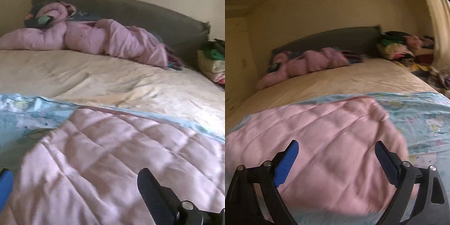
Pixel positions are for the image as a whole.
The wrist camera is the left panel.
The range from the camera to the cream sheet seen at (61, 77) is 66 cm.
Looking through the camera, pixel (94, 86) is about 61 cm away.
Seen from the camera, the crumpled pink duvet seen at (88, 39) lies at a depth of 111 cm.
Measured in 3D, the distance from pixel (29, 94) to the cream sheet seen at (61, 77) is 20 cm.
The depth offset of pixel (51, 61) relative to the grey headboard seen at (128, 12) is -70 cm.
